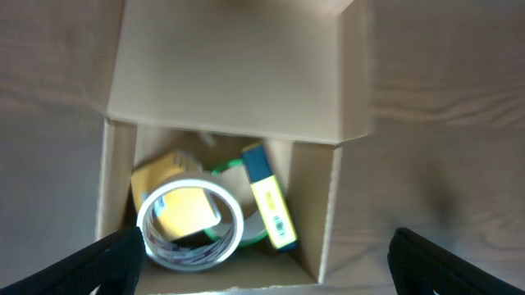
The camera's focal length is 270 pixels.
the yellow highlighter near x=265, y=188 distance along gripper axis - 0.138 metres
